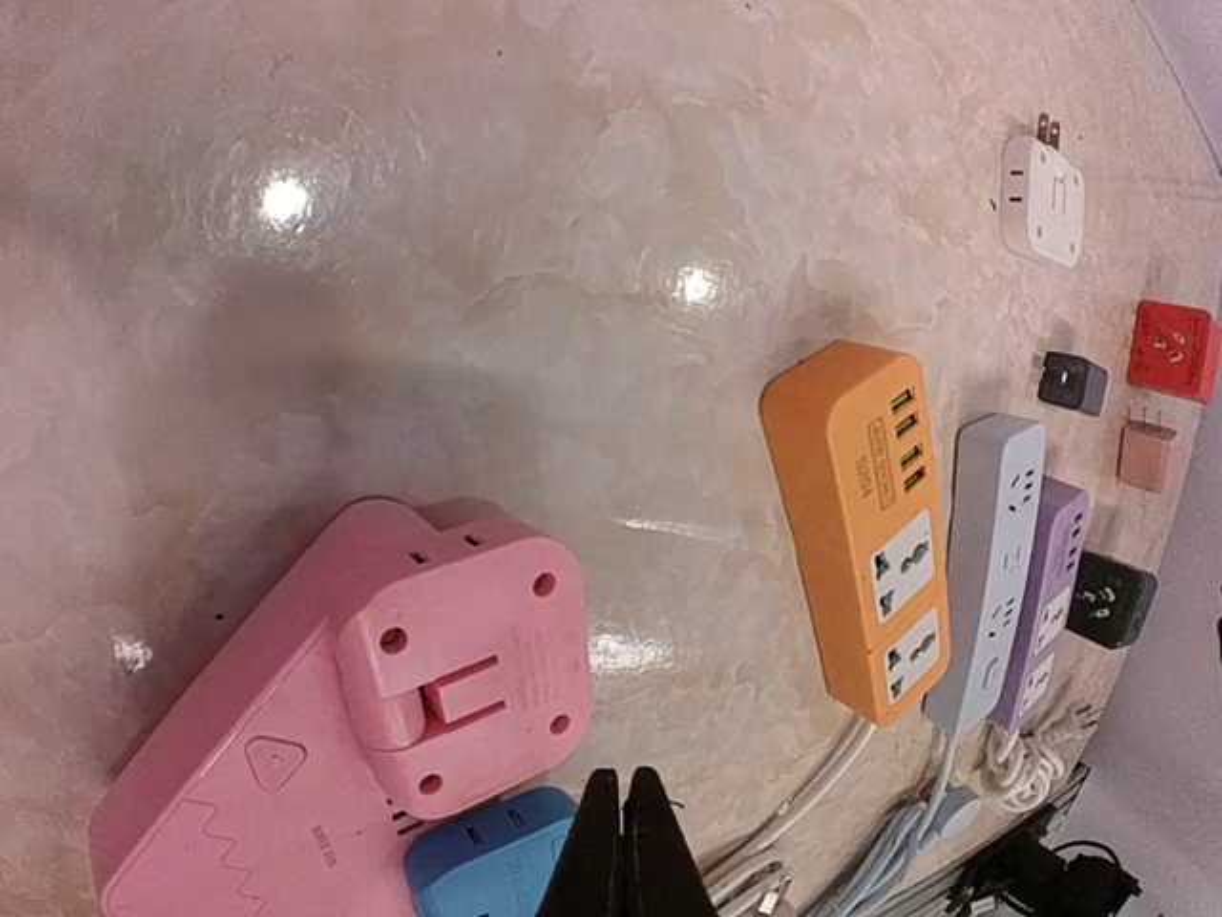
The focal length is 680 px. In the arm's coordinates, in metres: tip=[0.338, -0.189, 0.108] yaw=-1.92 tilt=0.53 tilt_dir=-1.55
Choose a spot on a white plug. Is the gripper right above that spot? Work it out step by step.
White plug: pixel (1041, 209)
Going straight down, the gripper lands at: (496, 637)
Offset right in the picture ≈ 0.268 m
Offset up in the picture ≈ 0.112 m
Picture right, in the arm's axes = (cos(yaw), sin(yaw)) = (cos(-1.92), sin(-1.92)) = (-0.342, -0.940)
Picture up, in the arm's axes = (-sin(yaw), cos(yaw)) = (0.940, -0.342)
Move = offset right × picture right + offset up × picture up = 0.268 × (-0.342, -0.940) + 0.112 × (0.940, -0.342) = (0.014, -0.290) m
Goal = tip + move = (0.338, -0.189) + (0.014, -0.290) = (0.352, -0.479) m
Length of the move = √(0.014² + (-0.290)²) = 0.290 m
Lined up (within 0.02 m)? 0.290 ≥ 0.02, so no
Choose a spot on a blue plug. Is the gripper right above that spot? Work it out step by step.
Blue plug: pixel (485, 864)
Going straight down, the gripper lands at: (496, 637)
Offset right in the picture ≈ -0.012 m
Offset up in the picture ≈ -0.068 m
Picture right, in the arm's axes = (cos(yaw), sin(yaw)) = (cos(-1.92), sin(-1.92)) = (-0.342, -0.940)
Picture up, in the arm's axes = (-sin(yaw), cos(yaw)) = (0.940, -0.342)
Move = offset right × picture right + offset up × picture up = -0.012 × (-0.342, -0.940) + (-0.068) × (0.940, -0.342) = (-0.060, 0.035) m
Goal = tip + move = (0.338, -0.189) + (-0.060, 0.035) = (0.278, -0.154) m
Length of the move = √((-0.060)² + 0.035²) = 0.069 m
Lined up (within 0.02 m)? 0.069 ≥ 0.02, so no
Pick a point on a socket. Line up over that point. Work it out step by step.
Socket: pixel (999, 449)
Going straight down, the gripper lands at: (496, 637)
Offset right in the picture ≈ 0.227 m
Offset up in the picture ≈ 0.005 m
Picture right, in the arm's axes = (cos(yaw), sin(yaw)) = (cos(-1.92), sin(-1.92)) = (-0.342, -0.940)
Picture up, in the arm's axes = (-sin(yaw), cos(yaw)) = (0.940, -0.342)
Move = offset right × picture right + offset up × picture up = 0.227 × (-0.342, -0.940) + 0.005 × (0.940, -0.342) = (-0.073, -0.215) m
Goal = tip + move = (0.338, -0.189) + (-0.073, -0.215) = (0.265, -0.404) m
Length of the move = √((-0.073)² + (-0.215)²) = 0.227 m
Lined up before the move (within 0.02 m)? 0.227 ≥ 0.02, so no
